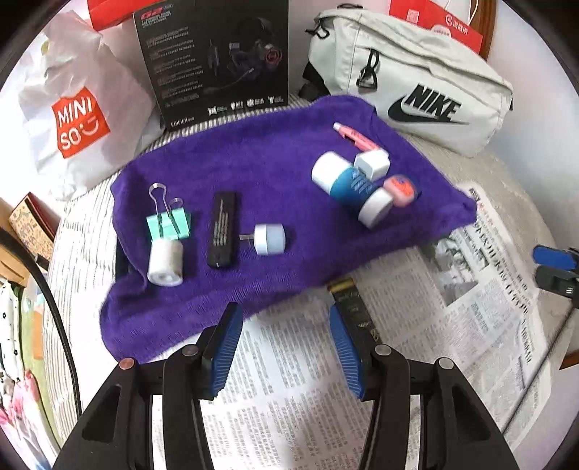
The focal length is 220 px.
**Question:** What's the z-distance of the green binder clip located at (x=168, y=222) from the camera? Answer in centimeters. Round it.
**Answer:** About 18 centimeters from the camera.

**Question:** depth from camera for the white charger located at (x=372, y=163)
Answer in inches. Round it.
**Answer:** 8 inches, roughly.

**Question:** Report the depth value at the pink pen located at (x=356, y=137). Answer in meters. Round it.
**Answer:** Its depth is about 0.25 meters.

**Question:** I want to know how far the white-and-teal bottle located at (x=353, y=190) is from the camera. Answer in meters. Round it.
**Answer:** Around 0.18 meters.

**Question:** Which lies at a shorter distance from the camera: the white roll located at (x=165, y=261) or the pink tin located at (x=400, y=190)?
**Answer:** It's the white roll.

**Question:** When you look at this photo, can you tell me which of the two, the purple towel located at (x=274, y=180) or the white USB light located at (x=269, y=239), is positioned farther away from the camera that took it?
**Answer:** The farther one is the purple towel.

